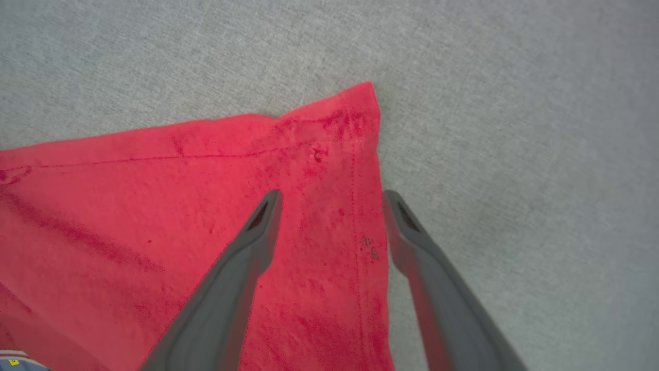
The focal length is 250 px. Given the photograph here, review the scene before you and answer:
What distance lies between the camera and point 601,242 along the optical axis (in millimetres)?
164

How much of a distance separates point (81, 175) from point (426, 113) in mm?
203

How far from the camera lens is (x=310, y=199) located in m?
0.143

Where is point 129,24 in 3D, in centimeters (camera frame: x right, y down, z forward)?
(-11.0, -8.8, 13.3)

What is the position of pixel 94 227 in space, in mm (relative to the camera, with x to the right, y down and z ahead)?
(-136, 25, 141)

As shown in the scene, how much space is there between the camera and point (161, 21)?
0.134m

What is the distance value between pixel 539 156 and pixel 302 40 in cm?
16.0

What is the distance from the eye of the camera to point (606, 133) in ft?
0.512

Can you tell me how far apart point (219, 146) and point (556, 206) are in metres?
0.212

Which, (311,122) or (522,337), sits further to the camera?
(522,337)

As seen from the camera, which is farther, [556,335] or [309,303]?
[556,335]

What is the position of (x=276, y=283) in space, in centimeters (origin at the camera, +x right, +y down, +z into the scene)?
(-3.0, 5.8, 14.6)

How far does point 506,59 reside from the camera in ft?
0.483

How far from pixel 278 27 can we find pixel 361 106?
64 mm

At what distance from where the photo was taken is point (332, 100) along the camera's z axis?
13.8 centimetres

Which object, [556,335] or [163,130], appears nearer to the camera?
[163,130]

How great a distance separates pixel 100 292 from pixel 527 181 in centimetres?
26.9

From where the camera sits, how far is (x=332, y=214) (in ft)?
0.474

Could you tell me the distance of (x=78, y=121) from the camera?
137mm

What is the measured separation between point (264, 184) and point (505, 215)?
5.87 inches

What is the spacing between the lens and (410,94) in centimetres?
14.5
